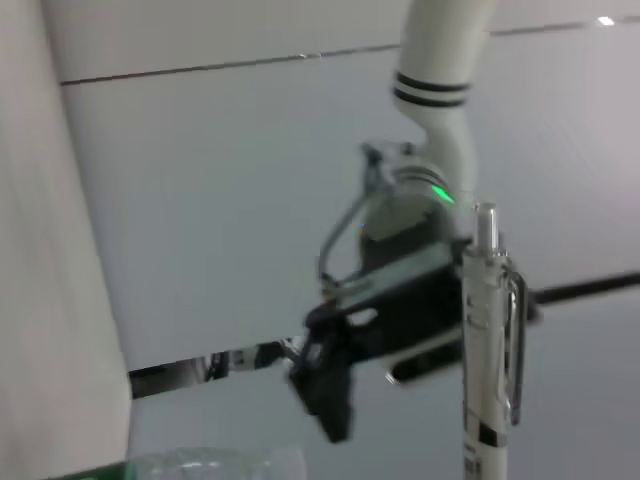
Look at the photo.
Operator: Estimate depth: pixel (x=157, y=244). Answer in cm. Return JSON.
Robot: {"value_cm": 82.0}
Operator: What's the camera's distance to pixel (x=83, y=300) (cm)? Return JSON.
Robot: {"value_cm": 67.0}
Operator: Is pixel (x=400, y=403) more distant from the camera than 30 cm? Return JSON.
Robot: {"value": true}
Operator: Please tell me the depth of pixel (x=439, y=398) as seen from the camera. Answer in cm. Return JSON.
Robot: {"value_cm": 79.2}
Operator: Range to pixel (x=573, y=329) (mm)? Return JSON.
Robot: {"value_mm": 900}
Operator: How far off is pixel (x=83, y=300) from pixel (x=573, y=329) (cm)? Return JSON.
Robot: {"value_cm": 67.4}
